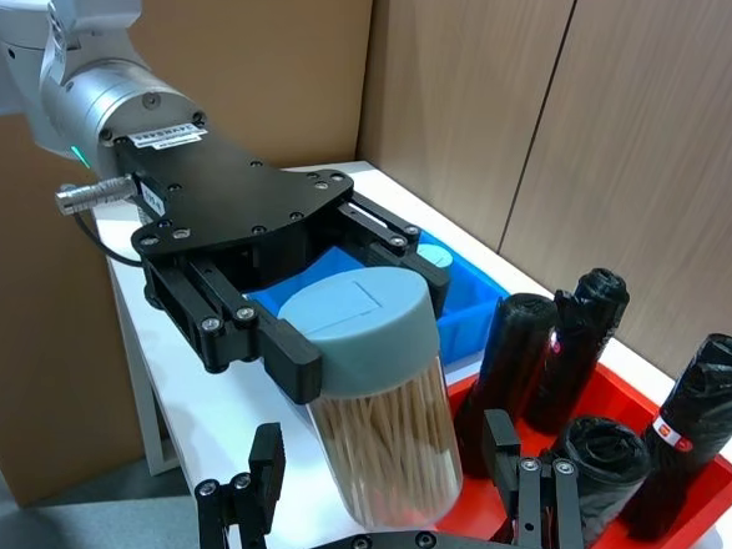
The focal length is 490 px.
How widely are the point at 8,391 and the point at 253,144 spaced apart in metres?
0.58

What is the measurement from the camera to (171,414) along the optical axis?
42.0cm

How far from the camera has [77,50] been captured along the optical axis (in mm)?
232

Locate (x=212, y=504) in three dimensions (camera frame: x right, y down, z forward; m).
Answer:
(-0.041, 0.062, 0.131)

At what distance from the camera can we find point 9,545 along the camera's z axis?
0.92 m

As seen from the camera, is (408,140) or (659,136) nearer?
(659,136)

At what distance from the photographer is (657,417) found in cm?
35.2

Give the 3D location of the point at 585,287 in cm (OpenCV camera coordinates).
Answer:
(17.3, 1.0, 38.5)

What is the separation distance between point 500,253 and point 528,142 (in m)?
0.16

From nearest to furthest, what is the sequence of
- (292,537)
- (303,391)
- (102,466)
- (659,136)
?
1. (303,391)
2. (292,537)
3. (659,136)
4. (102,466)

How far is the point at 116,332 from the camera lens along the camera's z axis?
86.8 centimetres

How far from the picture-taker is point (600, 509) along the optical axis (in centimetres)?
23.2

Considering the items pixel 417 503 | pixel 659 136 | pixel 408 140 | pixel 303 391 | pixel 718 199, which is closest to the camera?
pixel 303 391

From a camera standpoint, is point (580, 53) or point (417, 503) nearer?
point (417, 503)

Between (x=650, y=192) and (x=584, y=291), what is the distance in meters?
0.21

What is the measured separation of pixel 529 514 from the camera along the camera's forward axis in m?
0.12

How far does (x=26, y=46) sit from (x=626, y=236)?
562 mm

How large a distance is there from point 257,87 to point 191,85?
10.5 centimetres

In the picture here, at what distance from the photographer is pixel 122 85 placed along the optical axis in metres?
0.23

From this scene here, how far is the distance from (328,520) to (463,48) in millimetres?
627

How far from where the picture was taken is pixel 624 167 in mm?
538

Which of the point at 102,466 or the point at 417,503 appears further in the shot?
the point at 102,466

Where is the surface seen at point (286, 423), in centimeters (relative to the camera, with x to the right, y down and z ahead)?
(-6.9, 12.9, 42.4)
